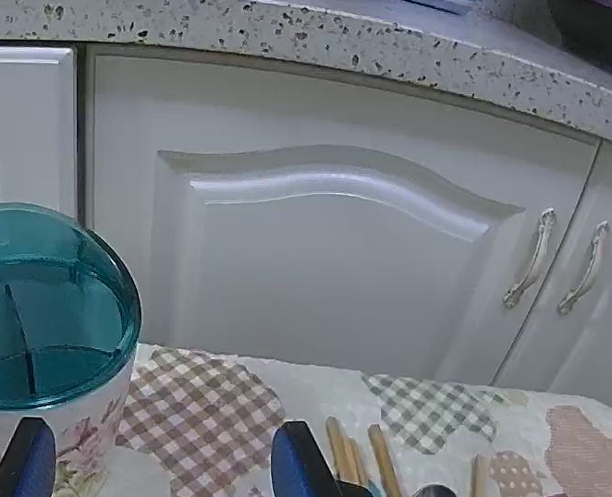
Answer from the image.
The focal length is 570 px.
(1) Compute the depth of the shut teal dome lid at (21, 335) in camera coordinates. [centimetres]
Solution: about 28 centimetres
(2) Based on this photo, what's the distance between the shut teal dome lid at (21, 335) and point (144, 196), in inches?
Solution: about 8 inches
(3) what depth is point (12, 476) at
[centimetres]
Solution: about 8 centimetres
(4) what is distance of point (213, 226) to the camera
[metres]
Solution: about 0.47 metres
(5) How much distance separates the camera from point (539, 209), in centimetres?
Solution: about 49 centimetres
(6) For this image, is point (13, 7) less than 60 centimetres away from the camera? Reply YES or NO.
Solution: YES
